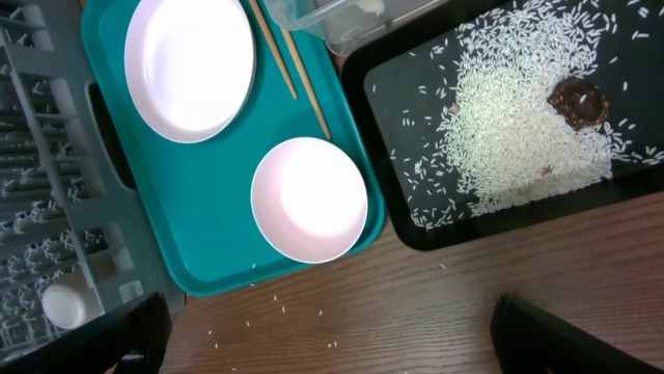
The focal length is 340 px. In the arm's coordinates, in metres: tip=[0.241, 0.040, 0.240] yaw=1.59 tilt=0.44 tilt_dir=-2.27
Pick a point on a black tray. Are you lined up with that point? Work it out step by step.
Black tray: pixel (637, 181)
Spot straight below the gripper: (416, 188)
Error right in the image ≈ 0.167 m
Error up in the image ≈ 0.017 m
Image right, in the arm's axes = (cos(yaw), sin(yaw)) = (cos(1.59), sin(1.59)) = (-0.019, 1.000)
Image up, in the arm's axes = (-sin(yaw), cos(yaw)) = (-1.000, -0.019)
Move = error right · image right + error up · image up = 0.167 · (-0.019, 1.000) + 0.017 · (-1.000, -0.019) = (-0.020, 0.167) m
New position = tip + move = (0.241, 0.040) + (-0.020, 0.167) = (0.221, 0.207) m
Distance to move = √((-0.020)² + 0.167²) = 0.168 m
Lined up (within 0.02 m)? 0.168 ≥ 0.02, so no
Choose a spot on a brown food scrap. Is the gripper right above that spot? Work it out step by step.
Brown food scrap: pixel (584, 112)
Spot straight below the gripper: (416, 188)
Error right in the image ≈ 0.129 m
Error up in the image ≈ 0.070 m
Image right, in the arm's axes = (cos(yaw), sin(yaw)) = (cos(1.59), sin(1.59)) = (-0.019, 1.000)
Image up, in the arm's axes = (-sin(yaw), cos(yaw)) = (-1.000, -0.019)
Move = error right · image right + error up · image up = 0.129 · (-0.019, 1.000) + 0.070 · (-1.000, -0.019) = (-0.072, 0.128) m
New position = tip + move = (0.241, 0.040) + (-0.072, 0.128) = (0.169, 0.168) m
Distance to move = √((-0.072)² + 0.128²) = 0.147 m
Lined up (within 0.02 m)? 0.147 ≥ 0.02, so no
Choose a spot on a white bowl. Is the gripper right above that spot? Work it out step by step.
White bowl: pixel (309, 203)
Spot straight below the gripper: (416, 188)
Error right in the image ≈ -0.110 m
Error up in the image ≈ -0.022 m
Image right, in the arm's axes = (cos(yaw), sin(yaw)) = (cos(1.59), sin(1.59)) = (-0.019, 1.000)
Image up, in the arm's axes = (-sin(yaw), cos(yaw)) = (-1.000, -0.019)
Move = error right · image right + error up · image up = -0.110 · (-0.019, 1.000) + (-0.022) · (-1.000, -0.019) = (0.024, -0.110) m
New position = tip + move = (0.241, 0.040) + (0.024, -0.110) = (0.265, -0.070) m
Distance to move = √(0.024² + (-0.110)²) = 0.113 m
Lined up (within 0.02 m)? 0.113 ≥ 0.02, so no
